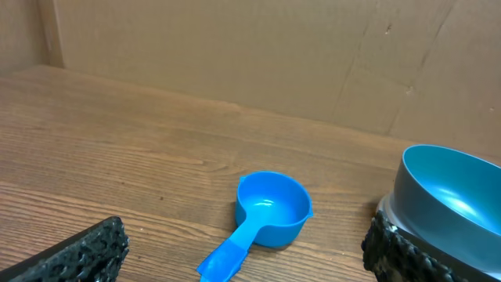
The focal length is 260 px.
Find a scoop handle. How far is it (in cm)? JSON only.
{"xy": [218, 267], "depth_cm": 20.5}
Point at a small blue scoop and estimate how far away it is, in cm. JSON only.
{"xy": [274, 211], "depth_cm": 32.4}
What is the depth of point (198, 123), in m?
0.505
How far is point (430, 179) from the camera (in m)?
0.361
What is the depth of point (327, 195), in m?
0.383
